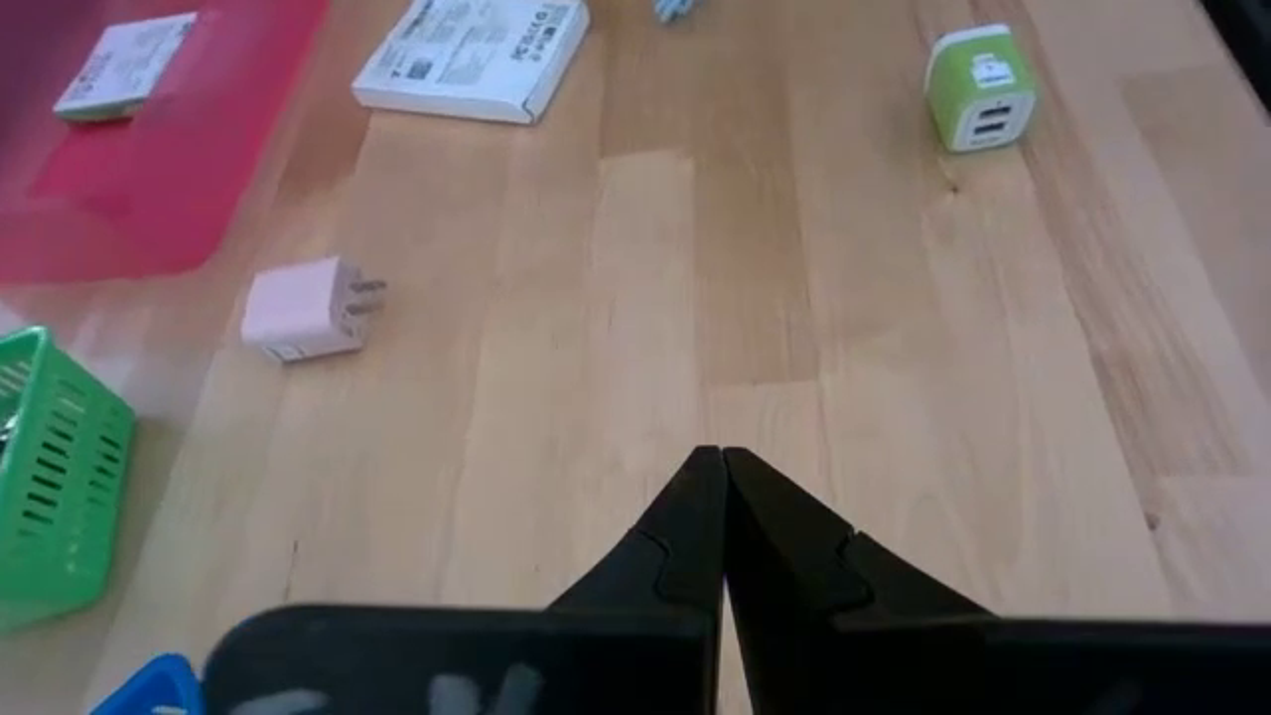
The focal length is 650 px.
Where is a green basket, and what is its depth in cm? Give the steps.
Location: (64, 463)
Endpoints: (67, 358), (67, 610)
Apparent span = 610 - 358 = 252 px
Physical span: about 10.0 cm
Distance from the camera = focal length * physical span / apparent span = 650 * 10.0 / 252 = 25.8 cm
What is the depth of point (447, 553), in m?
0.238
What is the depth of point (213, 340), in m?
0.313
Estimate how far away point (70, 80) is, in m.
0.434
